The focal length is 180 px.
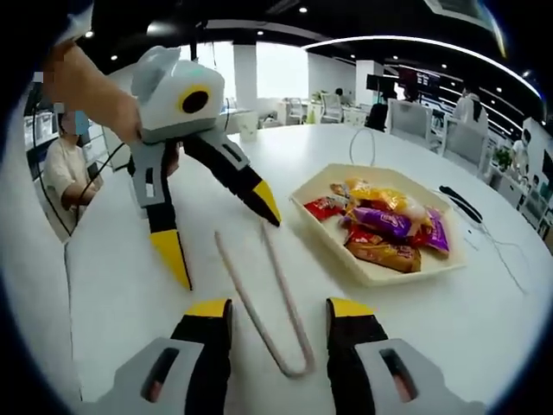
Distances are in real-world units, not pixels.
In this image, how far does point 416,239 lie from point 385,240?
40 mm

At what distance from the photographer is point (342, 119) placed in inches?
116.30

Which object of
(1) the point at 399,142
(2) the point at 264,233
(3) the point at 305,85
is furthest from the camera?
(3) the point at 305,85

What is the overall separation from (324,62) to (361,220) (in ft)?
20.195

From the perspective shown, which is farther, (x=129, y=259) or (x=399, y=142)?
(x=399, y=142)

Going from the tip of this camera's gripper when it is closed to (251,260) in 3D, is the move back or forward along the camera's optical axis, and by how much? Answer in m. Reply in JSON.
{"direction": "forward", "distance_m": 0.030}

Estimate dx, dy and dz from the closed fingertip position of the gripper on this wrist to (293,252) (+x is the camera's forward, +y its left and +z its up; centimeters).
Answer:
(3.8, -0.2, 2.1)

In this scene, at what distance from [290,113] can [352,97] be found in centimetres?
261.5

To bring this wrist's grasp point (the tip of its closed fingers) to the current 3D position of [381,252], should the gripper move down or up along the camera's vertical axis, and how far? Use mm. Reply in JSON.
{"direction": "up", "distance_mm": 23}

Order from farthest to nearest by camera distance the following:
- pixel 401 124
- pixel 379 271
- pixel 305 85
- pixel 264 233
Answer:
pixel 305 85 → pixel 401 124 → pixel 264 233 → pixel 379 271

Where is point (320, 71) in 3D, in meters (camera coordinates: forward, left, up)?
(4.122, -1.245, 4.282)

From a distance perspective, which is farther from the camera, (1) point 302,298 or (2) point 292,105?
(2) point 292,105

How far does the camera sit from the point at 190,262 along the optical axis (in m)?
0.154

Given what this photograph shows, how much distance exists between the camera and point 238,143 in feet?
1.610

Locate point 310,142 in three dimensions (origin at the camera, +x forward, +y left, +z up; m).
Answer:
(0.479, -0.090, 0.203)

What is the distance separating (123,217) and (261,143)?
0.388 metres

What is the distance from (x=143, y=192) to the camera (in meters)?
0.115

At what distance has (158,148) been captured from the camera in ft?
0.425

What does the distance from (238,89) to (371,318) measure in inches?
194.68

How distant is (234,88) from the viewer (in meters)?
3.669

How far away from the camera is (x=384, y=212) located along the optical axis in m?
0.151

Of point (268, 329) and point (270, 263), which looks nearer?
point (268, 329)

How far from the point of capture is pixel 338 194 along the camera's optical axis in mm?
228

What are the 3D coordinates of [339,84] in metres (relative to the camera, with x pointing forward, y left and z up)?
(4.519, -1.938, 4.164)

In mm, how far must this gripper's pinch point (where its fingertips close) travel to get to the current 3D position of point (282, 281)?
14

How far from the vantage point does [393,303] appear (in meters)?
0.113

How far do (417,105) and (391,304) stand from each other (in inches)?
70.39
